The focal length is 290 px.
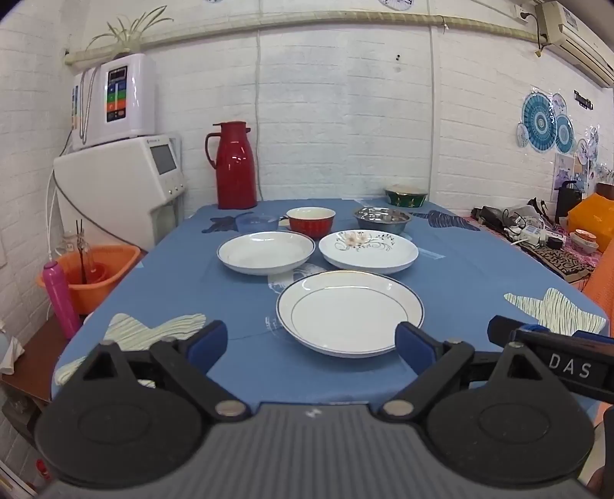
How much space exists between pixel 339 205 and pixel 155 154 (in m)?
0.63

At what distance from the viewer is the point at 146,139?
2.312ft

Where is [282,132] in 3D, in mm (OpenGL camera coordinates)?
(-123, 441, -963)

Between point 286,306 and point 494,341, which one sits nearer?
point 494,341

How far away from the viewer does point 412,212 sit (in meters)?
0.90

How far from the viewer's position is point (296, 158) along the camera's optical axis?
3.298 ft

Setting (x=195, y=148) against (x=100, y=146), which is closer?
(x=100, y=146)

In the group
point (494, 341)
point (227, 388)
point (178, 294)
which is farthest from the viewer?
point (178, 294)

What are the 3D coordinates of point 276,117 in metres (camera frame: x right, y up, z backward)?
(-0.146, 0.492, -0.939)

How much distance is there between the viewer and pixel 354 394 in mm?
248

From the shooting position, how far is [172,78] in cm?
81.8

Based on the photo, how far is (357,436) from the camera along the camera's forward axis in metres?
0.05

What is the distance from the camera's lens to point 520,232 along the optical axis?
0.92 meters

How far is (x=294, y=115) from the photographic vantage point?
0.94 metres

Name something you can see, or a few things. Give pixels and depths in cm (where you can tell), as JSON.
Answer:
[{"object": "red bowl", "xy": [311, 220], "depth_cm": 59.6}, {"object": "green bowl", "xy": [406, 195], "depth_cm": 93.5}, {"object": "steel bowl", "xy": [382, 219]}, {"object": "small blue bowl", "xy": [255, 222], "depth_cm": 76.6}, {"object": "red thermos", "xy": [235, 166], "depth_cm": 88.1}, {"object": "orange basin", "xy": [98, 274], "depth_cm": 69.1}]

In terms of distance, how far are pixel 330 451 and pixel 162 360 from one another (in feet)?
0.20

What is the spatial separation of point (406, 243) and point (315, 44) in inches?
32.56

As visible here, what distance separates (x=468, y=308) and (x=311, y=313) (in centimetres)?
23.2
